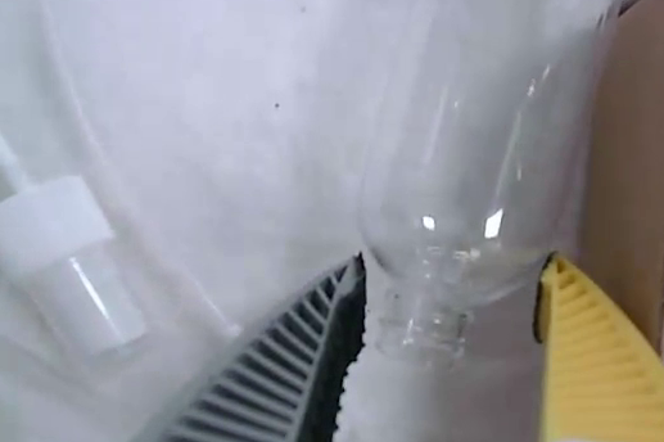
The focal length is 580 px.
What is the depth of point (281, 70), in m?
0.15
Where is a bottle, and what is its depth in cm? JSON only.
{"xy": [480, 135], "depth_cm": 14.0}
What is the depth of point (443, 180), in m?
0.14
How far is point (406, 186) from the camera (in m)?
0.14
